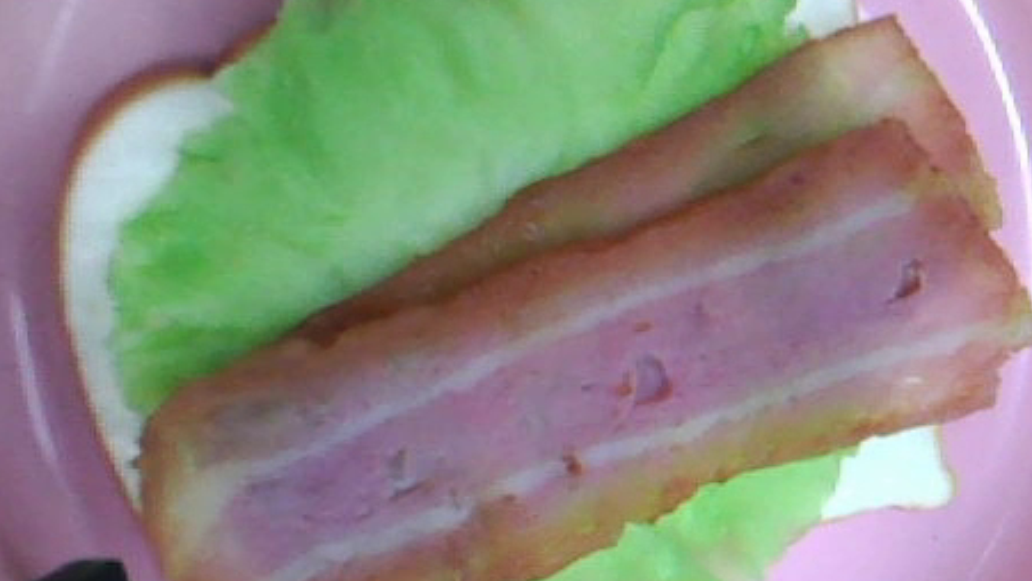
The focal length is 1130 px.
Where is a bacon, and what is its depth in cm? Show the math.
Location: (433, 456)
Edge pixels: (159, 550), (995, 246)
Size in the image = √((995 − 159)² + (550 − 246)²) = 890 px
Real size ≈ 13.2 cm
Depth = focal length × real size / size in the image = 1130 × 13.2 / 890 = 16.8 cm
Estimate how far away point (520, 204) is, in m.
0.165
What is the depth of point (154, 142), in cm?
15.5
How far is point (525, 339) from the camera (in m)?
0.165
